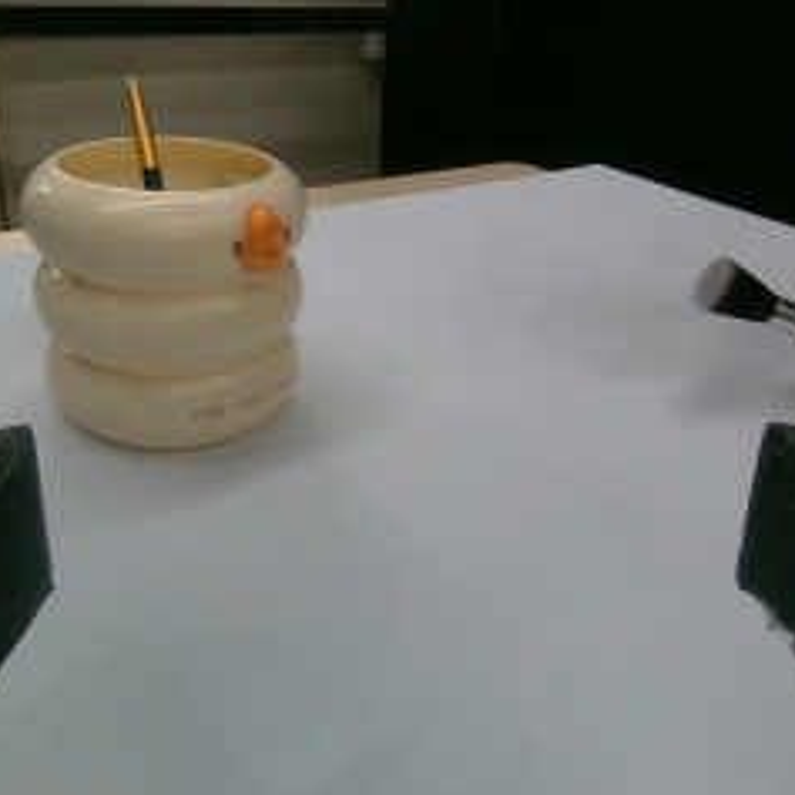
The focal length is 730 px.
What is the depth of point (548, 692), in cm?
19.9
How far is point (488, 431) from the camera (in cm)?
30.5
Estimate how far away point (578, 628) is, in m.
0.219
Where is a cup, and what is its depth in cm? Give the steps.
Location: (169, 290)
Edge pixels: (35, 293), (300, 293)
Apparent size = 300 - 35 = 265 px
Actual size ≈ 9.6 cm
Distance = focal length * actual size / apparent size = 730 * 9.6 / 265 = 26.4 cm
